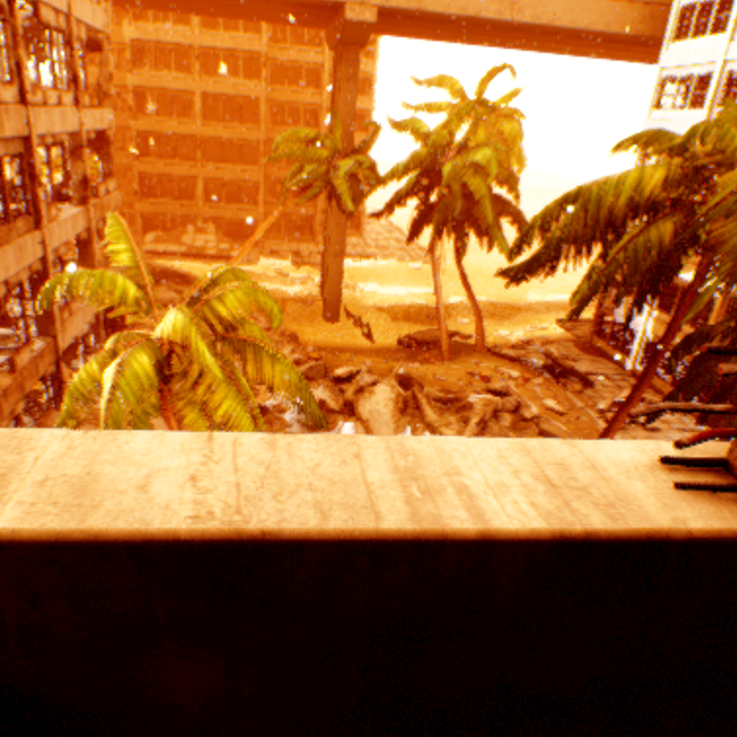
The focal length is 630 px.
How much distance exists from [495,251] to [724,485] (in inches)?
2843

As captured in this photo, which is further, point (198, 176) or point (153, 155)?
point (153, 155)

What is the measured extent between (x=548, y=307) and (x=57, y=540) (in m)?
50.3

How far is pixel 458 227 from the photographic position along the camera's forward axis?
3365 centimetres

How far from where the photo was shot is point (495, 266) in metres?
60.5

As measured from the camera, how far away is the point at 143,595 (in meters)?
1.21

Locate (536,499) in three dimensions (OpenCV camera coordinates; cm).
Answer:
(38, 30, 141)

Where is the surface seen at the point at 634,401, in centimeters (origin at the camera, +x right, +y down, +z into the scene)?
(659, 91, 1575)

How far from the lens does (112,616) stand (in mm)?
1212

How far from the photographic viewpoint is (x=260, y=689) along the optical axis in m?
1.34

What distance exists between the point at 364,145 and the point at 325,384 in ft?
48.9

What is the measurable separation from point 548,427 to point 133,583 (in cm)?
2372

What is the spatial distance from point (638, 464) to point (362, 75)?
211 ft

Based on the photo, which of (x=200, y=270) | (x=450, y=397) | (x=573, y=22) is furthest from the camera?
(x=200, y=270)

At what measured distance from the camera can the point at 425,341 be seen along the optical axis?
124 feet

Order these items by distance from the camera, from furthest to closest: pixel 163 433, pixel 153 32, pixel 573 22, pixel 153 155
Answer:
1. pixel 153 155
2. pixel 153 32
3. pixel 573 22
4. pixel 163 433

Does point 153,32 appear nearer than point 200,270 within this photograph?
No

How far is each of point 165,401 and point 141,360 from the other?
285cm

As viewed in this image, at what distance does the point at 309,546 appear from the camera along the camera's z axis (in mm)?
1219

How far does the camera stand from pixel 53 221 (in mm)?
18611

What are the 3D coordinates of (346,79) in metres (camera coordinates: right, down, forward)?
(-1.30, -16.48, 38.16)

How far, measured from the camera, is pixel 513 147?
42.3 metres
